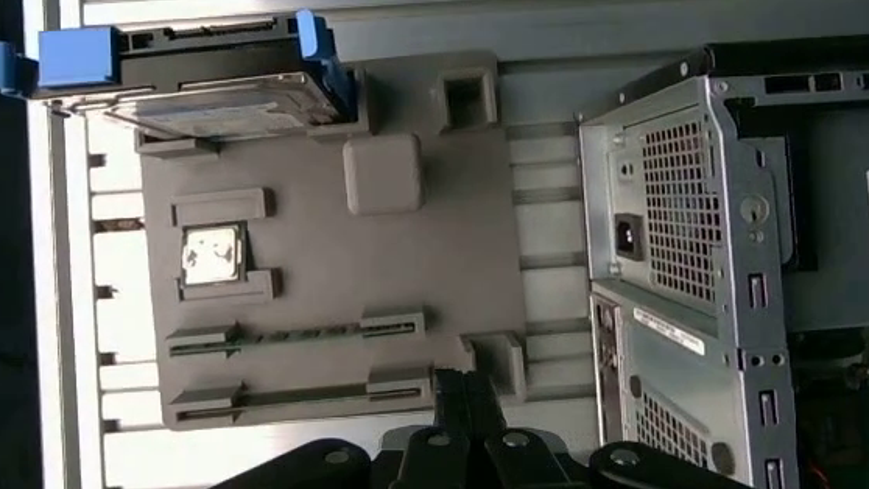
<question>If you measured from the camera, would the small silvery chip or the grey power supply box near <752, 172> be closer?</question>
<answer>It's the grey power supply box.</answer>
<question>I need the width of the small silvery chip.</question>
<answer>Approximately 1.3 inches.</answer>
